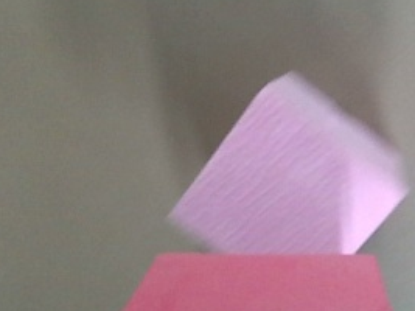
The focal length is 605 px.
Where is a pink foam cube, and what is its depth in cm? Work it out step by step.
Position in the image: (288, 189)
Edges: (223, 140), (363, 245)
Apparent span = sqrt((363 - 223)**2 + (245 - 140)**2) = 175 px
True span ~ 6.0 cm
Depth = focal length * true span / apparent span = 605 * 6.0 / 175 = 20.7 cm
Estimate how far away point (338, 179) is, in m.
0.205
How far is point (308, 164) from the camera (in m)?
0.205
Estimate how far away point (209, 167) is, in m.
0.209
